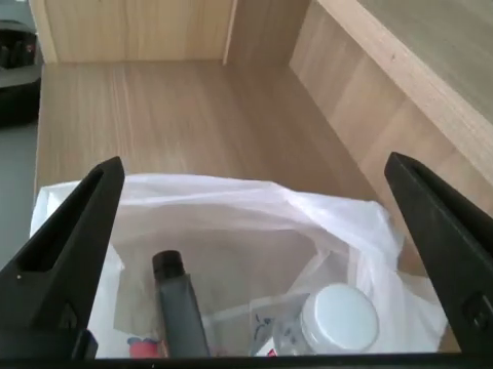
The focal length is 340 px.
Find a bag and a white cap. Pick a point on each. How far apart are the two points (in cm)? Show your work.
Bag: at (270, 241), depth ≈ 42.8 cm
White cap: at (338, 313), depth ≈ 19.0 cm
Offset in the image plane ≈ 0.8 cm
Depth offset = 42.8 - 19.0 = 23.8 cm
Distance = √(offset in the image plane² + depth offset²) = √(0.8² + 23.8²) = 23.8 cm
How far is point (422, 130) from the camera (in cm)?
42.8
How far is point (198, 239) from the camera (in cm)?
42.2
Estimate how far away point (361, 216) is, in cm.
28.2
